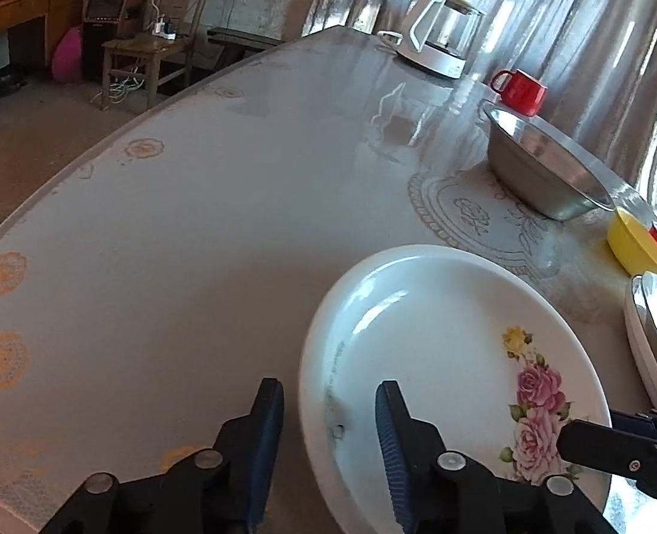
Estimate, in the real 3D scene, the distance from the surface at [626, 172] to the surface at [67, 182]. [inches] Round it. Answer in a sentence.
The vector from the surface at [626, 172] to the surface at [67, 182] has a length of 82 in.

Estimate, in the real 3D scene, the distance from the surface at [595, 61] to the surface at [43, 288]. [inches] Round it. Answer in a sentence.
The vector from the surface at [595, 61] to the surface at [43, 288] has a length of 83 in.

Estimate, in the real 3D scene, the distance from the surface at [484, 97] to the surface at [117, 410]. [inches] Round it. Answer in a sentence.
The vector from the surface at [484, 97] to the surface at [117, 410] has a length of 30 in.

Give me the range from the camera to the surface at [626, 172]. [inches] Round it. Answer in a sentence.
In camera coordinates, the surface at [626, 172] has a depth of 54 in.

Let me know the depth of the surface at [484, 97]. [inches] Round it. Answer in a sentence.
Relative to the camera, the surface at [484, 97] sits at a depth of 25 in.

